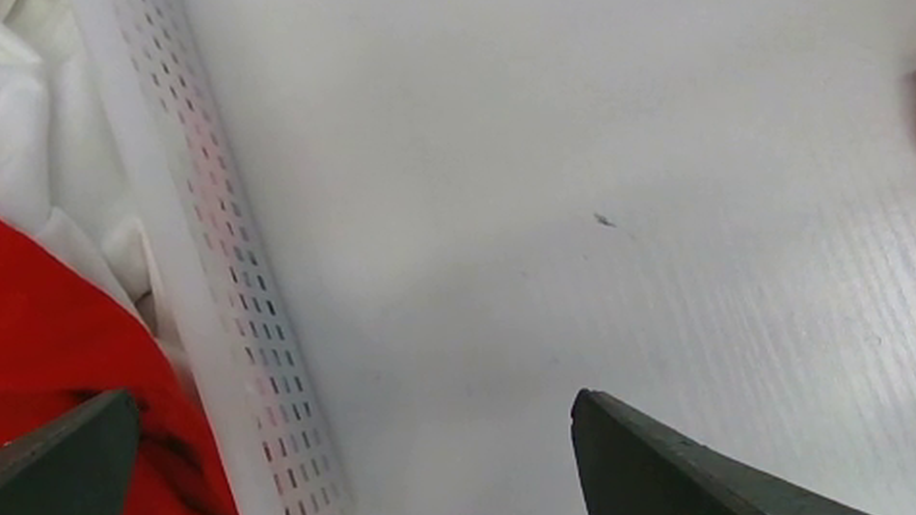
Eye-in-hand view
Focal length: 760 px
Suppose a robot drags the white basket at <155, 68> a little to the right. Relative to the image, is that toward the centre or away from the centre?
toward the centre

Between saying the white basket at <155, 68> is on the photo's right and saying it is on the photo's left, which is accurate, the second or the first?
the second

